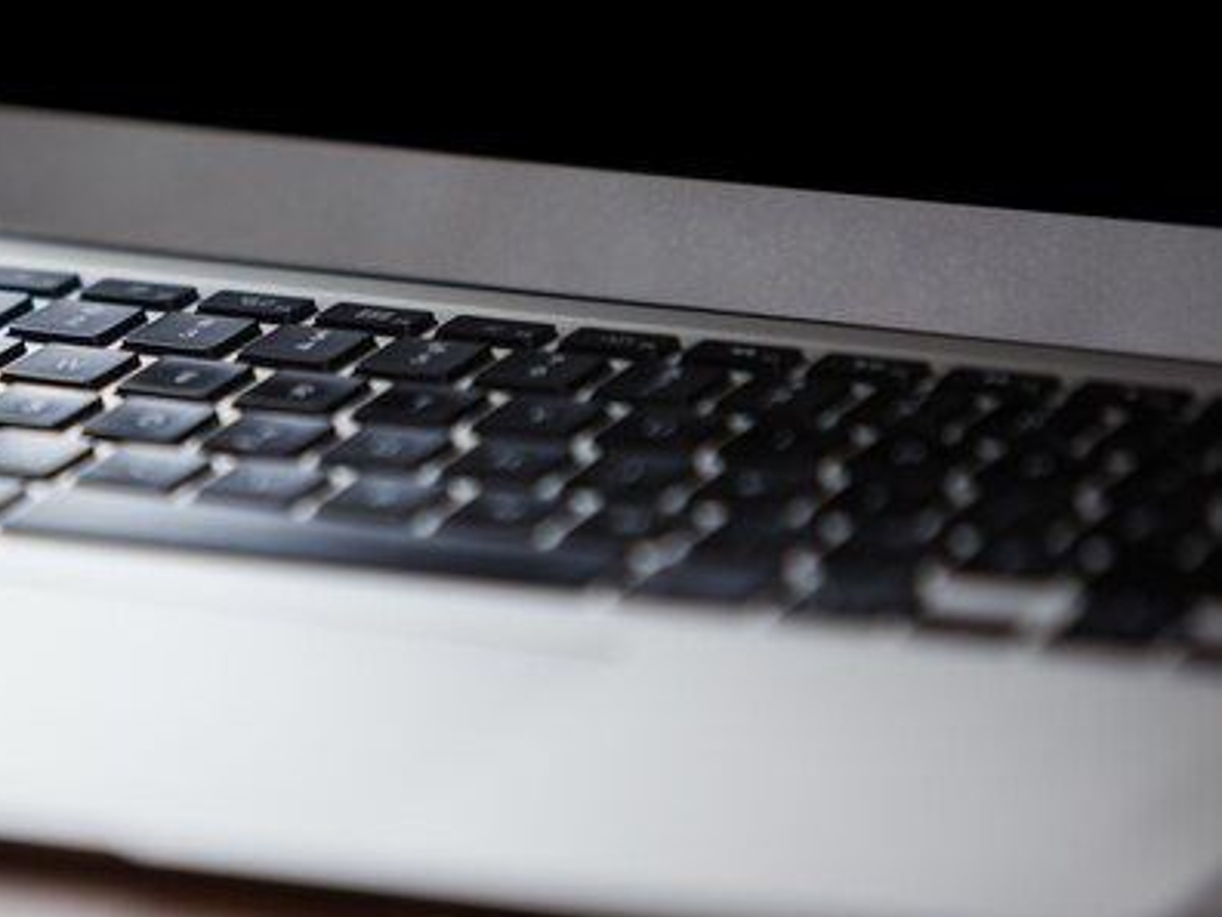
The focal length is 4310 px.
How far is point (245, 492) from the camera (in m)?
0.643
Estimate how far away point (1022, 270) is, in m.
0.703
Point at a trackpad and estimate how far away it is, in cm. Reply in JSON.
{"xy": [140, 720], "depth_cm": 58.5}
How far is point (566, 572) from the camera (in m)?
0.610
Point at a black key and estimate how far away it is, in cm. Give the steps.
Pixel: (279, 538)
Opposite edges: (20, 514), (594, 575)
Apparent size = sqrt((594 - 20)^2 + (575 - 514)^2) = 577 px
True size ≈ 8.5 cm
Depth = focal length * true size / apparent size = 4310 * 8.5 / 577 = 63.5 cm
